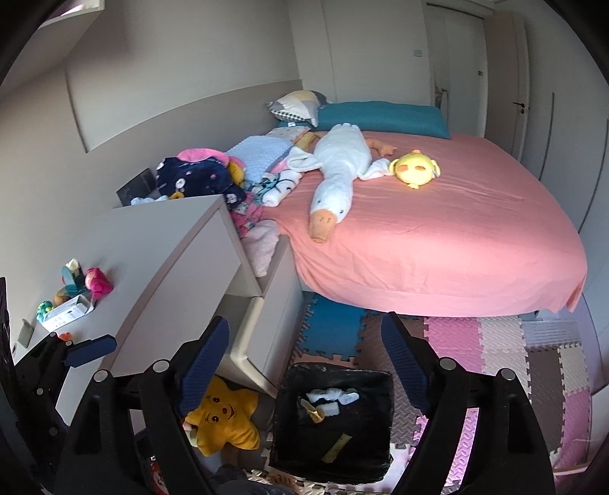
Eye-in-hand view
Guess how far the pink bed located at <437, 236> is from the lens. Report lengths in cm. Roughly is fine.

Roughly 68 cm.

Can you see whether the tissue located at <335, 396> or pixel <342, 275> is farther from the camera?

Farther: pixel <342, 275>

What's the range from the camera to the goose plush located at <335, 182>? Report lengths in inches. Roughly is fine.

31 in or so.

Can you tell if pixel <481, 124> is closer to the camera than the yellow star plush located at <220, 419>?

No.

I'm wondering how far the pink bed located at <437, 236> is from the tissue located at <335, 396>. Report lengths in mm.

That's roughly 654 mm.

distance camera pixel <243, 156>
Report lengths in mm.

Close to 906 mm.

